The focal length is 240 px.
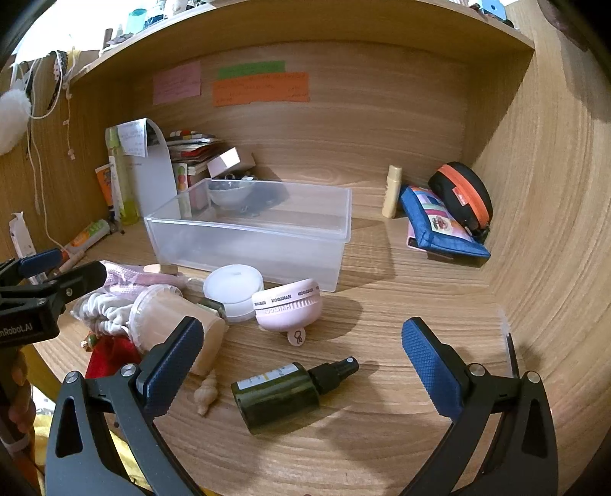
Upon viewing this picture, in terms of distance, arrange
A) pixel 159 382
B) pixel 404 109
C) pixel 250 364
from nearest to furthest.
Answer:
1. pixel 159 382
2. pixel 250 364
3. pixel 404 109

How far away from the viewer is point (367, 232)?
38.3 cm

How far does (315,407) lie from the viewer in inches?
5.36

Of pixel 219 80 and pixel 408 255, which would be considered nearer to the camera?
pixel 408 255

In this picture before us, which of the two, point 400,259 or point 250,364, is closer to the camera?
point 250,364

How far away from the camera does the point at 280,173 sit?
472 mm

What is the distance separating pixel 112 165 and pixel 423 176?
627 millimetres

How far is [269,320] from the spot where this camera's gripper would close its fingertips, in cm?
6.3

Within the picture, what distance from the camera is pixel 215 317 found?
0.173 meters

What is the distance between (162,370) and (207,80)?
1.756 ft

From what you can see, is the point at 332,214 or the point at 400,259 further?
the point at 332,214

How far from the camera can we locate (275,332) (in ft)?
0.712

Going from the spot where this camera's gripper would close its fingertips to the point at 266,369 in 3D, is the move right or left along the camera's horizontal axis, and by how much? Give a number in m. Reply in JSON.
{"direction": "left", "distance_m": 0.031}

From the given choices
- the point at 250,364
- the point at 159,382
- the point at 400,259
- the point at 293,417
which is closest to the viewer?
the point at 159,382

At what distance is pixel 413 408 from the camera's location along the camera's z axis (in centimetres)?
14.5

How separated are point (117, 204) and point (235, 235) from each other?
1.273 feet

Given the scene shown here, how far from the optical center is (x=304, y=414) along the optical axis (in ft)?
0.444

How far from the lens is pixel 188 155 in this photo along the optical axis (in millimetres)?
364

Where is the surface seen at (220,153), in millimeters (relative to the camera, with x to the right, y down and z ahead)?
(-176, -219, 460)

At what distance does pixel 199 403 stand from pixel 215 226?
0.577 feet

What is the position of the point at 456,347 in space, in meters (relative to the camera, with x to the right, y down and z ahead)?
(0.159, 0.097, 0.191)

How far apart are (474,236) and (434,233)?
0.274ft

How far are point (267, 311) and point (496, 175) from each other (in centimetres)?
36.8

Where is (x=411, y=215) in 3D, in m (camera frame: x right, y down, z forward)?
(0.170, -0.059, 0.334)

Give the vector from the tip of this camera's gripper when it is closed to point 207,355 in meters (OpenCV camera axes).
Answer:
(-0.076, 0.044, 0.033)

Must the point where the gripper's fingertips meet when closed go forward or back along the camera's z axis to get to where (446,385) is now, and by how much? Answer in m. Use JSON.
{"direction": "back", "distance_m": 0.069}

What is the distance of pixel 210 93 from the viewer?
390 millimetres
